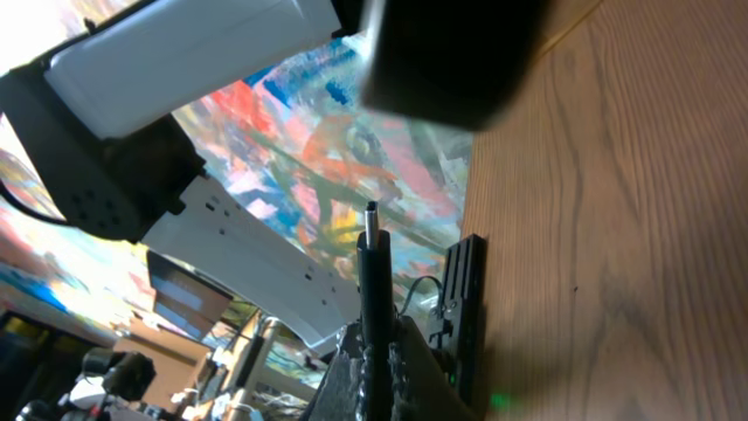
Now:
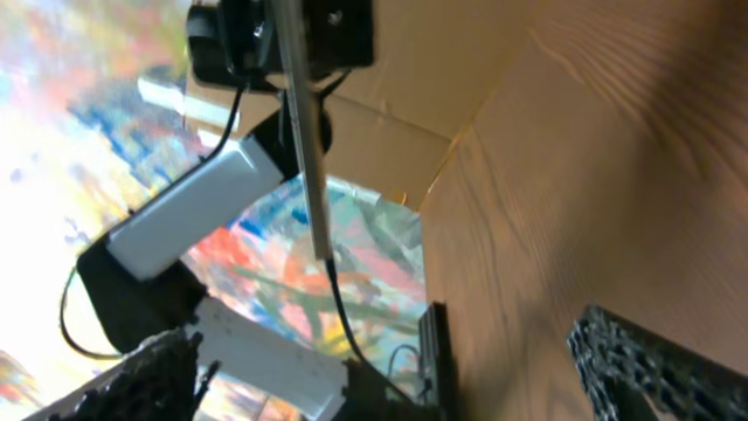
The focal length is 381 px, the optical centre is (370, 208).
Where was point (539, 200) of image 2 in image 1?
[683, 152]
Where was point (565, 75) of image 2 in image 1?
out of view
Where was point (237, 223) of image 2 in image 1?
[262, 82]
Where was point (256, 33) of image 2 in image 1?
out of view
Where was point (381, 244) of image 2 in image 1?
[418, 146]
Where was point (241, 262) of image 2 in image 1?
[259, 127]
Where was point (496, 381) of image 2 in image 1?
[539, 358]
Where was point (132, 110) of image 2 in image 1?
out of view
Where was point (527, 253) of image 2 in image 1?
[638, 218]
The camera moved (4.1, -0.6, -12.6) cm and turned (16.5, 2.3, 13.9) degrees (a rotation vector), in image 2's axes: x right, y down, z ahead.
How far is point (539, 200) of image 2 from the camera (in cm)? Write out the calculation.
Same point in image 1: (683, 152)
Lens distortion: small
With the camera's turn undone = (683, 152) rotated by (-16.5, -2.3, -13.9) degrees = (642, 193)
Shift in x = 642 − 539 = 103 px
Pixels from centre = 642 − 370 = 272 px
Depth = (focal length × move right − pixels from centre × move ahead) / shift = (381 × 4.1 − 272 × (-12.6)) / 103 = (1562.1 − (-3427.2)) / 103 = 4989.3 / 103 = 48.4 cm
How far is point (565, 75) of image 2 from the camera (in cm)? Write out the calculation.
Same point in image 1: out of view, so can't triangulate
Estimated depth ≈ 51.9 cm
